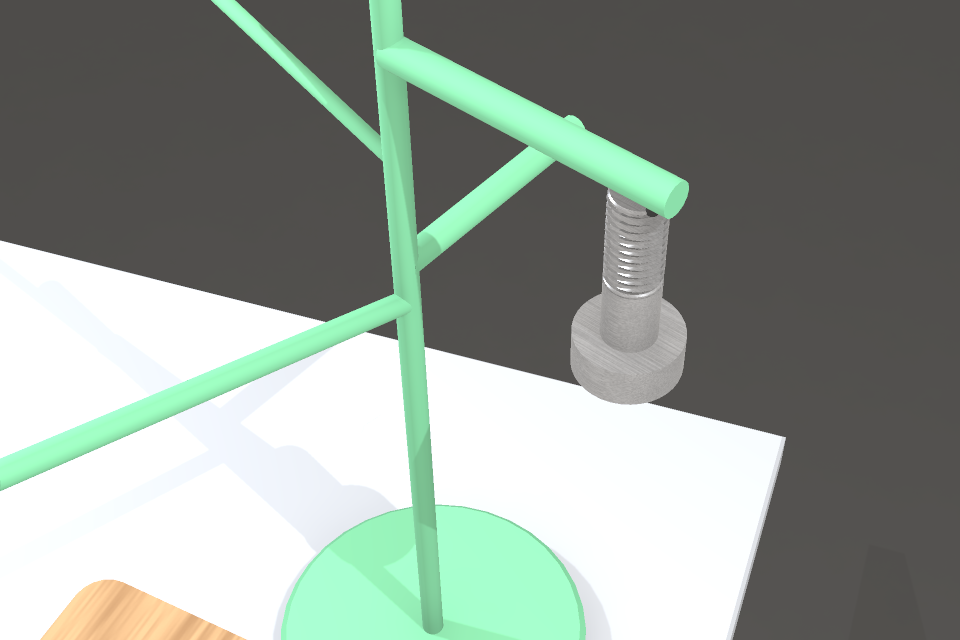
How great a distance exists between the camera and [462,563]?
0.780 metres

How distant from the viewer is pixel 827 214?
2.033 m

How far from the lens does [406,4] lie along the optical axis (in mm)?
2368

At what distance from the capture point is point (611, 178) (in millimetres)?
452

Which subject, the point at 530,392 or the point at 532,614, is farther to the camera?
the point at 530,392

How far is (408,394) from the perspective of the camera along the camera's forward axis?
62.1 centimetres

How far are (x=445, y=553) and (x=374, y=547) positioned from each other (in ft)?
0.120

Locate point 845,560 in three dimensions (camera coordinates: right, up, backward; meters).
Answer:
(0.394, -0.259, -1.665)

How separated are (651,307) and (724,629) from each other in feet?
1.082

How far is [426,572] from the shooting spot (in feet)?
2.339

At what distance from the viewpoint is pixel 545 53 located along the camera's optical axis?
2278 mm

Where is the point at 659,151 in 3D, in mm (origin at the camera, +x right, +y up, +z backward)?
(247, 232, -2125)

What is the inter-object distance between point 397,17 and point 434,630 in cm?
36.0

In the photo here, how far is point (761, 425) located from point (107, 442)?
4.561 ft

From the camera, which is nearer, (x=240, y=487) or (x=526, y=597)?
(x=526, y=597)

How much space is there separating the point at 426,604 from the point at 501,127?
1.069 ft

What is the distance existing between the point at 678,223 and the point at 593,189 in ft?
0.419

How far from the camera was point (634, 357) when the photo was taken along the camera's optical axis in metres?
0.501

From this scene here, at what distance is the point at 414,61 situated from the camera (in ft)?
1.602

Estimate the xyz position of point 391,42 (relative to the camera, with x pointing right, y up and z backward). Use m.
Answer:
(-0.028, 0.088, -0.492)
